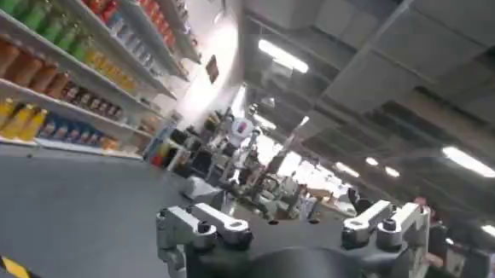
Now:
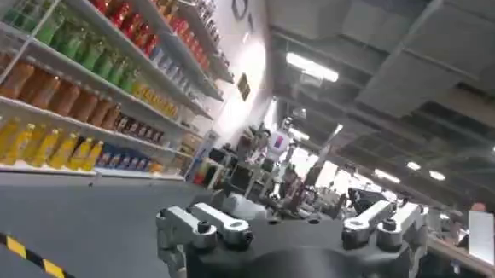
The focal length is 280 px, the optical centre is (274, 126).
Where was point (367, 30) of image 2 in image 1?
[339, 25]
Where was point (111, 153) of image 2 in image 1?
[56, 124]
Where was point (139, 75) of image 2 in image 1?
[94, 43]
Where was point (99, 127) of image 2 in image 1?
[43, 94]
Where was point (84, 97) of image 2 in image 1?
[25, 59]
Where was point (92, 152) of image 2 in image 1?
[33, 120]
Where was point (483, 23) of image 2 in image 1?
[443, 31]
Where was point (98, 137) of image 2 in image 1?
[41, 105]
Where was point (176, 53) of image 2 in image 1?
[137, 24]
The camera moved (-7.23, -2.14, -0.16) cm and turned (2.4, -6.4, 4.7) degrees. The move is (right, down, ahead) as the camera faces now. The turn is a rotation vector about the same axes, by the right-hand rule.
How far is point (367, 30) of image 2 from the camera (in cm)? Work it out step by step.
Match in image 1: (339, 25)
Lens distortion: small
Without the rotation = (339, 25) rotated by (-2.4, 6.4, -4.7) degrees = (363, 29)
Shift in x = 363 - 367 = -4 px, too small to triangulate
Depth ~ 528.6 cm
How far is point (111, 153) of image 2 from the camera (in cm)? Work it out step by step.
Match in image 1: (56, 124)
Lens distortion: small
Without the rotation = (56, 124) rotated by (-2.4, 6.4, -4.7) degrees = (103, 151)
Shift in x = 103 - 111 = -8 px, too small to triangulate
Depth ~ 255.1 cm
